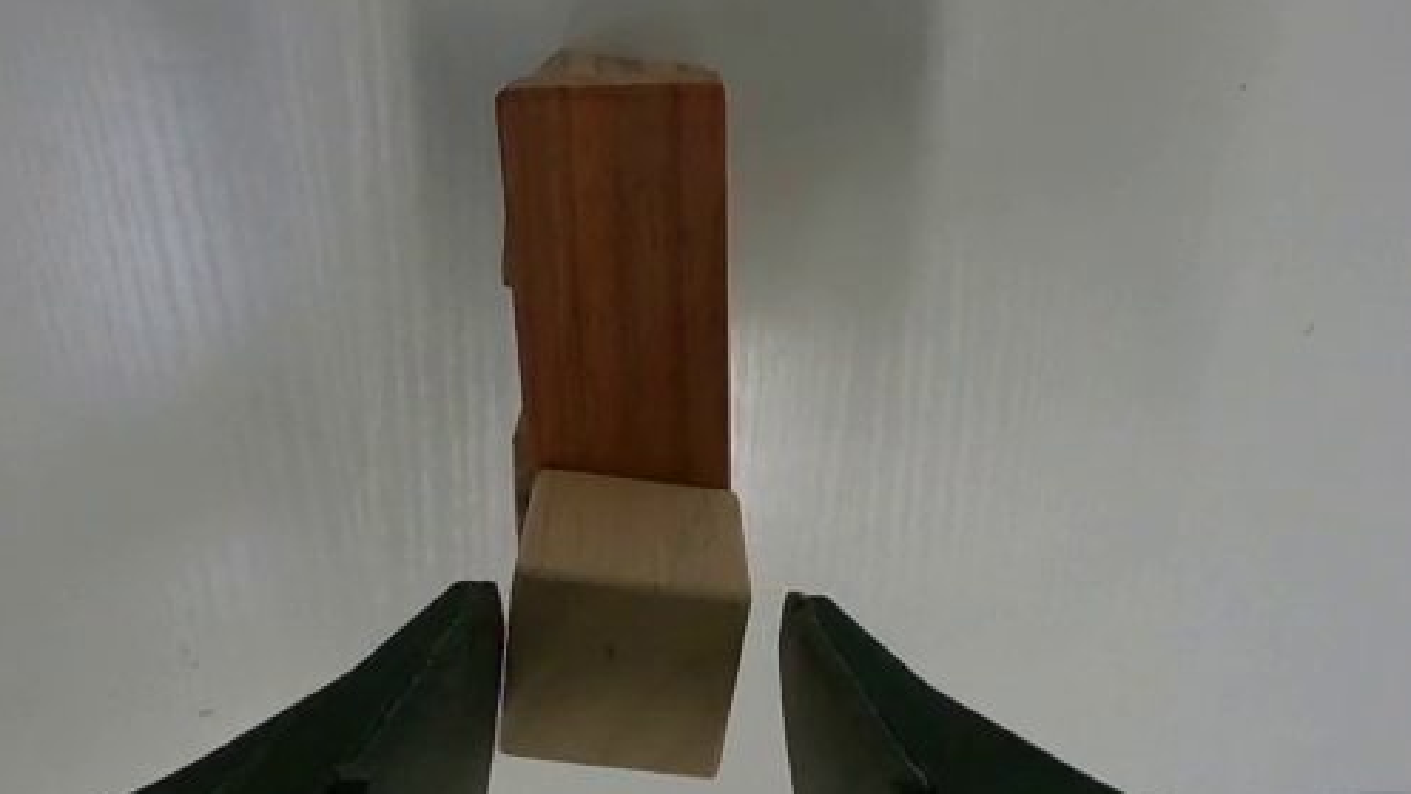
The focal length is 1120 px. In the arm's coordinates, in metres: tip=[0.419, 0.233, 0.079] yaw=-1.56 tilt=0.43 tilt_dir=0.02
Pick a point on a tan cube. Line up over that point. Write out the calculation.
Tan cube: at (627, 587)
Going straight down, the gripper lands at: (631, 620)
Gap right in the image ~ -0.001 m
Gap up in the image ~ 0.010 m
Image right, in the arm's axes = (cos(yaw), sin(yaw)) = (cos(-1.56), sin(-1.56)) = (0.011, -1.000)
Image up, in the arm's axes = (-sin(yaw), cos(yaw)) = (1.000, 0.011)
Move = gap right * image right + gap up * image up = -0.001 * (0.011, -1.000) + 0.010 * (1.000, 0.011) = (0.010, 0.001) m
Goal = tip + move = (0.419, 0.233) + (0.010, 0.001) = (0.429, 0.234) m
Distance to move = sqrt(0.010**2 + 0.001**2) = 0.010 m
Already lined up (within 0.02 m)? 0.010 < 0.02, so yes
